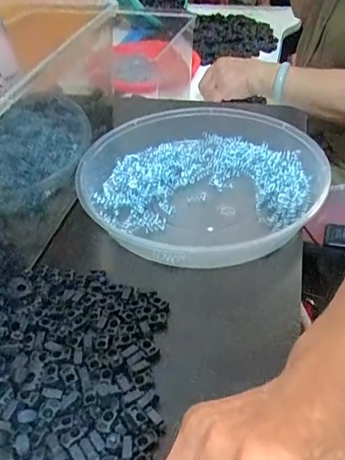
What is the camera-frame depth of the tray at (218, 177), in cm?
43.3
